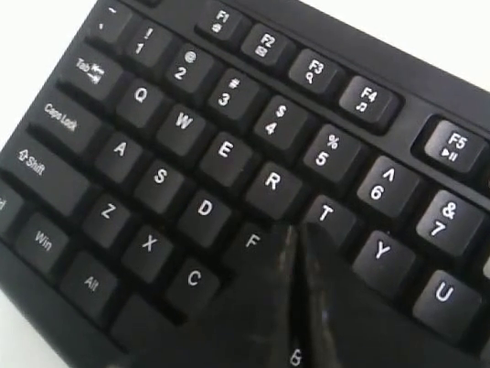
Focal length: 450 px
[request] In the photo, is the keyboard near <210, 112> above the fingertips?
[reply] yes
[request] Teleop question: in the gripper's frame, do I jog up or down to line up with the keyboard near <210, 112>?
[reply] up
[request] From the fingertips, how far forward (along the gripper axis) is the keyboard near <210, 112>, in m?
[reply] 0.045
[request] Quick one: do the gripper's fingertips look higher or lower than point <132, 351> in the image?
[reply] higher
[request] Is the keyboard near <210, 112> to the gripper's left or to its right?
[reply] left
